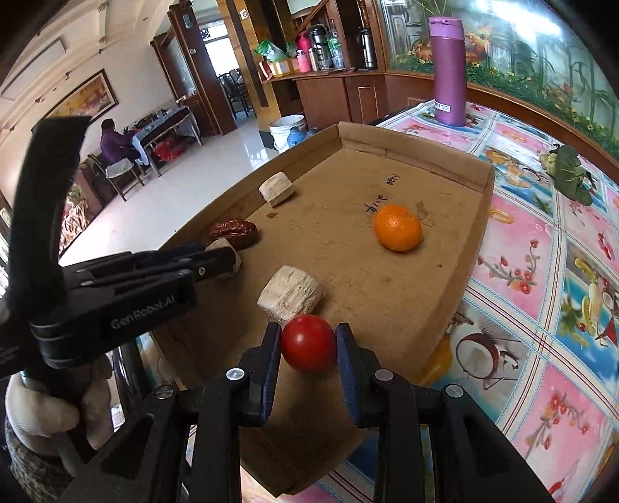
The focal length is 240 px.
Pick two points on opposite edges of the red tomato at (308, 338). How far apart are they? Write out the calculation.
Real size: about 2.9 cm
Endpoints: (308, 314), (308, 372)
Size in pixels = 372 - 314 = 58 px
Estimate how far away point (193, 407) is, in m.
0.064
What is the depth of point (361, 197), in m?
0.216
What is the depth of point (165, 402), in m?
0.058
